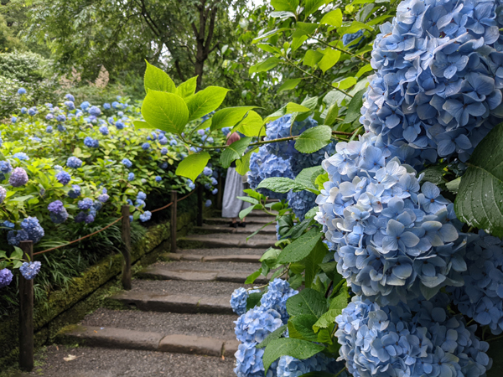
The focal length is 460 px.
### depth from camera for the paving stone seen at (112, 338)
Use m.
Close to 3.151 m.

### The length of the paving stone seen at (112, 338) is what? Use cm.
I'd guess 68.8 cm.

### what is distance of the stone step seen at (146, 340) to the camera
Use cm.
313.1 cm.

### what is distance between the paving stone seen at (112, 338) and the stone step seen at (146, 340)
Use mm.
About 237 mm.

